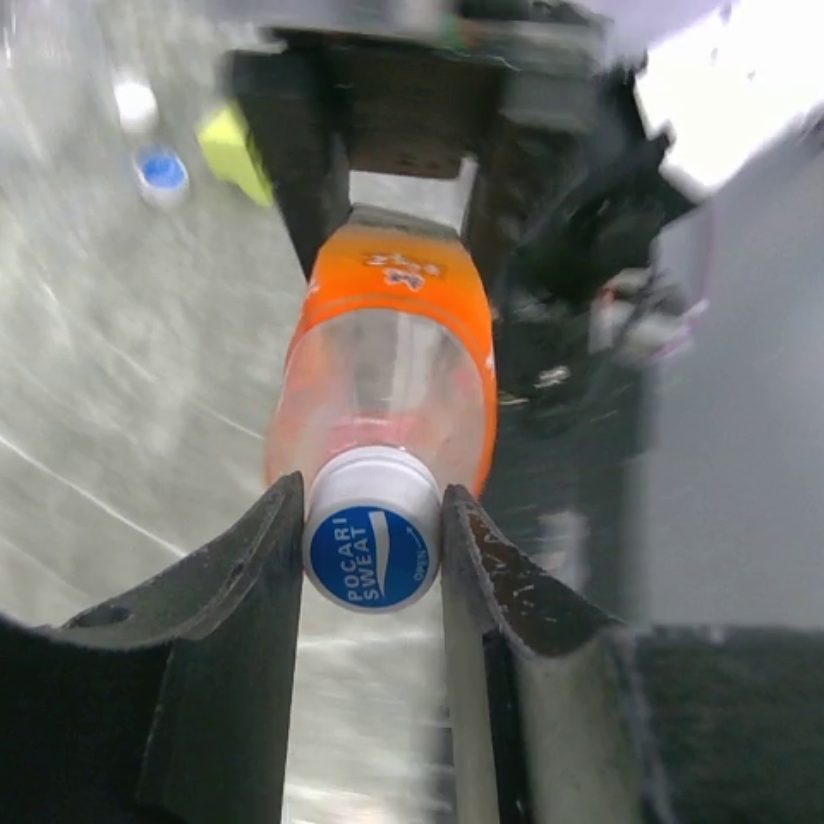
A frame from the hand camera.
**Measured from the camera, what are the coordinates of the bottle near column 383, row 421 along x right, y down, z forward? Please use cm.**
-0.6, 0.1, 16.8

